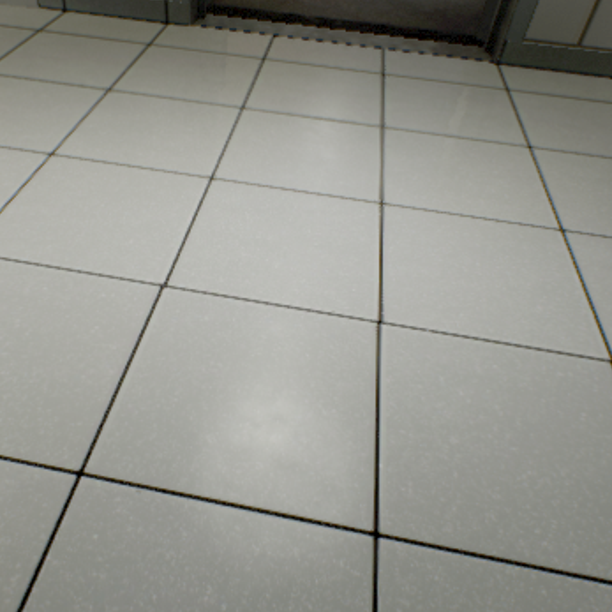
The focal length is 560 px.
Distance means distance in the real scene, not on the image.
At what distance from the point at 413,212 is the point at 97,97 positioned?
1194mm

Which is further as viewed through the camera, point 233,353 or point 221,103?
point 221,103

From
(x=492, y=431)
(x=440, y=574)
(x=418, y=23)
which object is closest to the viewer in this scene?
(x=440, y=574)

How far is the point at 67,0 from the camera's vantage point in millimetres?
2548

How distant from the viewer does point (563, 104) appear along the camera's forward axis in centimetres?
237

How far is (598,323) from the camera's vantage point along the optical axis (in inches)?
55.2

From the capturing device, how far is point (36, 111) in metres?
1.83

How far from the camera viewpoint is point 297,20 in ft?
9.25

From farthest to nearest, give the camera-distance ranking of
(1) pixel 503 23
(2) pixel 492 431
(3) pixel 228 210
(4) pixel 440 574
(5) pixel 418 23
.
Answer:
(5) pixel 418 23 → (1) pixel 503 23 → (3) pixel 228 210 → (2) pixel 492 431 → (4) pixel 440 574

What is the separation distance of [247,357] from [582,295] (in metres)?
0.86

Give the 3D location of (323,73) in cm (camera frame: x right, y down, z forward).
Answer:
(6, -95, 235)

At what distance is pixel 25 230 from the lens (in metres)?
1.37

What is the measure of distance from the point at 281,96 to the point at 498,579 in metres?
1.77

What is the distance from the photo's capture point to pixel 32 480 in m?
0.89

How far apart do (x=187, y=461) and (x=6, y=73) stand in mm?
1821

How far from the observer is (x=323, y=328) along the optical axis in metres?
1.26

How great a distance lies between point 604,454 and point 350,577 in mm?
560

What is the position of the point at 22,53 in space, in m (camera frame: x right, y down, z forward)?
(-1.16, -1.02, 2.17)

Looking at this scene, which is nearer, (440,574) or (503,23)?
(440,574)

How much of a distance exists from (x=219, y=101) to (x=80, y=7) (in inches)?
44.3

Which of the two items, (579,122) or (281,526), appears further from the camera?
(579,122)

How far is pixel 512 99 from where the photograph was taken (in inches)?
92.6

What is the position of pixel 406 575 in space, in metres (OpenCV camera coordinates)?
(0.15, 0.42, 0.89)
